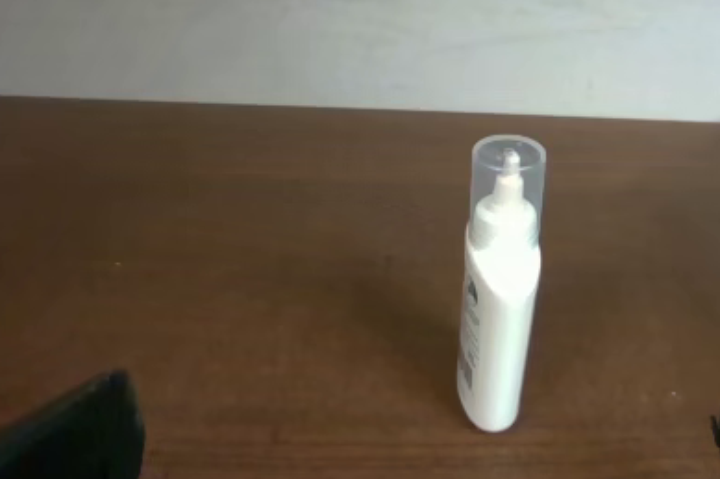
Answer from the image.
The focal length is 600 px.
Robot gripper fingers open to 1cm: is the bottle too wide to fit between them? Yes
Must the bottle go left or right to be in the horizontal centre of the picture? Left
